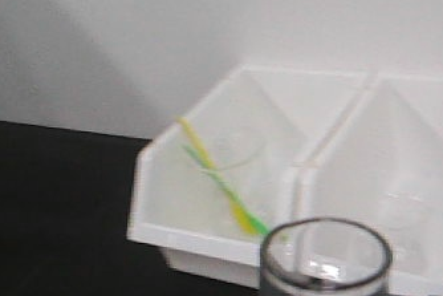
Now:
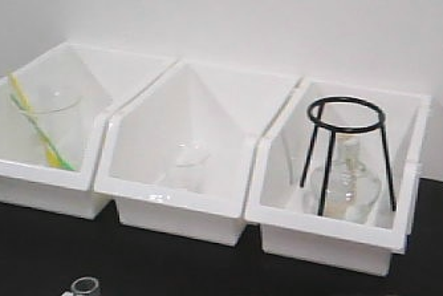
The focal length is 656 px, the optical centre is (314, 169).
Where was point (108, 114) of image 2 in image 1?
[299, 168]
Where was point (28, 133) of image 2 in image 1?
[209, 188]
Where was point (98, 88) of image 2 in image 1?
[282, 117]
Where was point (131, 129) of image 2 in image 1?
[330, 184]
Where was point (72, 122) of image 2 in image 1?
[257, 168]
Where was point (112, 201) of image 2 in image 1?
hidden
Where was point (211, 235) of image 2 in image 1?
out of view
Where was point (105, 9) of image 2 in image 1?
[283, 23]
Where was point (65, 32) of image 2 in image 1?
[240, 55]
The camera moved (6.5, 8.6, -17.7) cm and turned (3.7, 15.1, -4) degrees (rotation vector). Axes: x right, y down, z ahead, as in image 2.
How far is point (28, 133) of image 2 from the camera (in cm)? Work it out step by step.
Match in image 1: (209, 188)
Lens distortion: small
With the camera's turn undone = (209, 188) rotated by (-3.7, -15.1, 4) degrees = (16, 220)
Shift in y = 220 - 133 = 87 px
Pixels from centre = 220 - 169 = 51 px
Depth = (focal length × move down - pixels from centre × move ahead) / shift = (656 × 8.6 - 51 × (-17.7)) / 87 = (5641.6 - (-902.7)) / 87 = 6544.3 / 87 = 75.2 cm
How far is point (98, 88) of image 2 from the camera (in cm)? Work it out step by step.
Match in image 1: (282, 117)
Lens distortion: small
With the camera's turn undone = (282, 117) rotated by (-3.7, -15.1, 4) degrees = (105, 150)
Shift in y = 150 - 88 = 62 px
Pixels from centre = 150 - 169 = -19 px
Depth = (focal length × move down - pixels from centre × move ahead) / shift = (656 × 8.6 - (-19) × (-17.7)) / 62 = (5641.6 - 336.3) / 62 = 5305.3 / 62 = 85.6 cm
